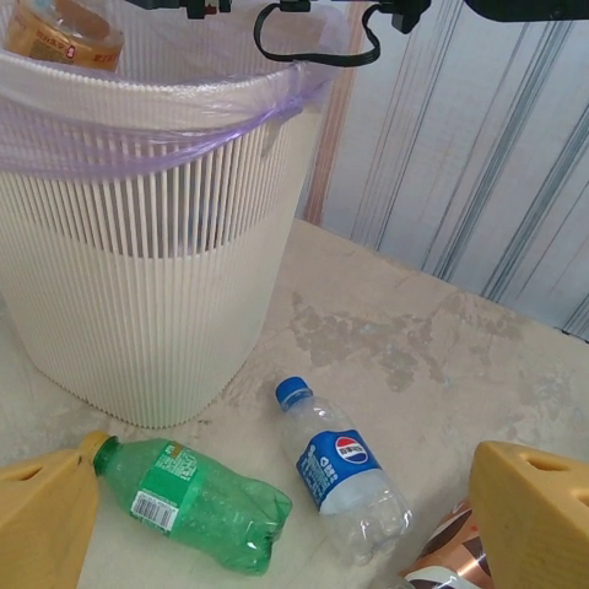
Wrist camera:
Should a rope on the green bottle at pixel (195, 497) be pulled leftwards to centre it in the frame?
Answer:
No.
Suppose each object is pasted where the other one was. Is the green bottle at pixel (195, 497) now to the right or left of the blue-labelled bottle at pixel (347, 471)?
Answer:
Right.
